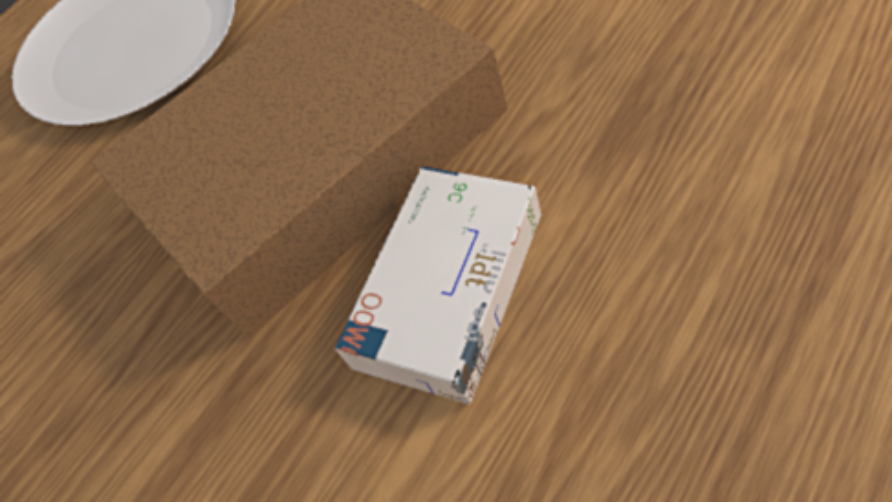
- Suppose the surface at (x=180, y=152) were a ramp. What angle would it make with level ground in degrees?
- ~0 degrees
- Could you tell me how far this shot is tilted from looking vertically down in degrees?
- ~34 degrees
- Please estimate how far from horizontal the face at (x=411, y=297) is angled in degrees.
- ~0 degrees
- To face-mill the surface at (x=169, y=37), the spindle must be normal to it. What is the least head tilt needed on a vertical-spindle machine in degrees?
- ~0 degrees
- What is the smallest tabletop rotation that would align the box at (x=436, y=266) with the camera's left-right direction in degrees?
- ~68 degrees
